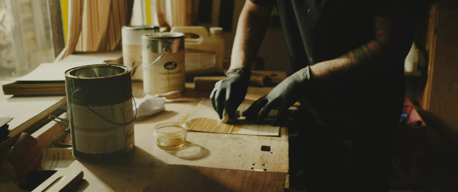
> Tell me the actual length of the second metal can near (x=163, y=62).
19 cm
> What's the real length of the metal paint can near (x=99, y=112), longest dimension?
23 cm
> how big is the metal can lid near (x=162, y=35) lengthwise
13 cm
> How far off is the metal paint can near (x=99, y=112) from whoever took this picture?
139 cm
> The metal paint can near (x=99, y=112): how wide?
15 cm
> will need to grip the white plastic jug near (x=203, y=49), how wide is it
17 cm
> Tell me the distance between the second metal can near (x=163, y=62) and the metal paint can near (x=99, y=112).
50 cm
